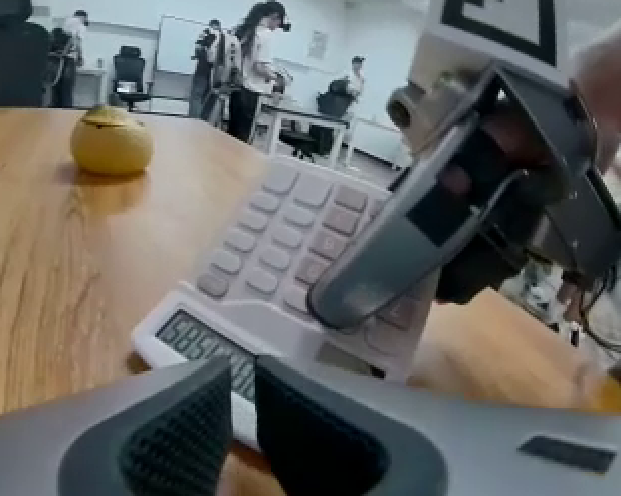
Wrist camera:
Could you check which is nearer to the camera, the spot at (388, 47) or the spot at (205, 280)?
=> the spot at (205, 280)
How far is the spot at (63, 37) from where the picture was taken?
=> approximately 8.3 ft
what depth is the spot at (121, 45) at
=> approximately 10.7 ft
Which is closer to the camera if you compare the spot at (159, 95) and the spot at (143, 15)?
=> the spot at (143, 15)
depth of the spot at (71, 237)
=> approximately 0.6 ft
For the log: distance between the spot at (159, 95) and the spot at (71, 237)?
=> approximately 16.6 ft
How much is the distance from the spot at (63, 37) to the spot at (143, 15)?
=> approximately 4.0 ft
